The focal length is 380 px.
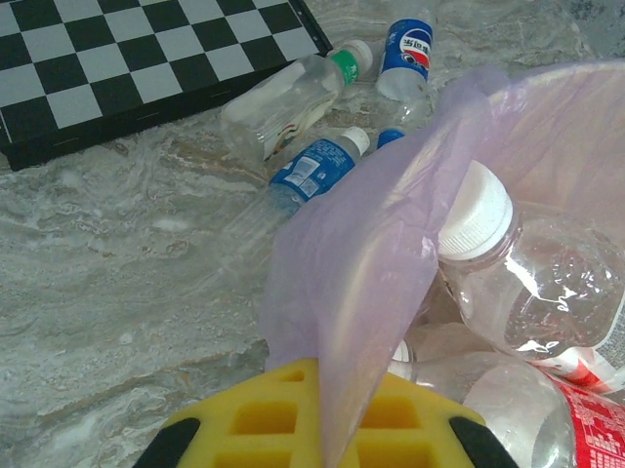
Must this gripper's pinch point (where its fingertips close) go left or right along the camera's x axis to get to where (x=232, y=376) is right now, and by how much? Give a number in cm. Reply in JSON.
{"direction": "left", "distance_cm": 7.9}

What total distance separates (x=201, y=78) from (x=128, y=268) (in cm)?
20.7

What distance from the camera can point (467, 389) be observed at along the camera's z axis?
0.472 ft

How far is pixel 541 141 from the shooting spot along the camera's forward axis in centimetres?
15.0

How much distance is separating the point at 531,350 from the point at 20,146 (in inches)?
16.94

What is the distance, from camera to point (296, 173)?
0.360 m

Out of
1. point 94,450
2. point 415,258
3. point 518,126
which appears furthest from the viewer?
point 94,450

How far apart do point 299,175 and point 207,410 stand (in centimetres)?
30.4

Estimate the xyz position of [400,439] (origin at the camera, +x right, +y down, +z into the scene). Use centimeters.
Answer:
(1.3, 3.1, 5.7)

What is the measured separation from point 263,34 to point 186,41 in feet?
0.278

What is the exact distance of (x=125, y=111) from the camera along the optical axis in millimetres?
373

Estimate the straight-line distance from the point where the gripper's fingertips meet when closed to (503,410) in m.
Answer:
0.084

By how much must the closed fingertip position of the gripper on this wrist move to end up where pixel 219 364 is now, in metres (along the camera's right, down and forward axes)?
(-0.092, 0.085, 0.259)

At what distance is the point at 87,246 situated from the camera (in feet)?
1.194

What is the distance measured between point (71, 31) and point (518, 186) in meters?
0.446

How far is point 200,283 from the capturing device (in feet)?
1.220

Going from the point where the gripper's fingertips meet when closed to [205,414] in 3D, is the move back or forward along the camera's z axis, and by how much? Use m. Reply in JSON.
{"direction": "back", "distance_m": 0.029}

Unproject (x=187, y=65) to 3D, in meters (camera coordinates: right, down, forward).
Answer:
(-0.136, -0.177, 0.399)

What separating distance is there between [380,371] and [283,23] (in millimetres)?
459

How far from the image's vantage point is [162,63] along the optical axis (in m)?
0.395

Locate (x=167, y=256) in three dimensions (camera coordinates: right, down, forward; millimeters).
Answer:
(-147, 22, 374)

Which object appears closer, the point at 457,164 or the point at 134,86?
the point at 457,164

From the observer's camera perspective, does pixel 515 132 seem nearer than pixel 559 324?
Yes

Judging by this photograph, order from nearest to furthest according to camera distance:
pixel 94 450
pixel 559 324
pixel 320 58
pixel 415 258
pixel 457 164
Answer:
pixel 415 258 → pixel 457 164 → pixel 559 324 → pixel 94 450 → pixel 320 58

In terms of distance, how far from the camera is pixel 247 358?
35.8 cm

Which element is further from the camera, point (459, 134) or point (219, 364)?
point (219, 364)

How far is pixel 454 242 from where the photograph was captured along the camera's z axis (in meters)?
0.126
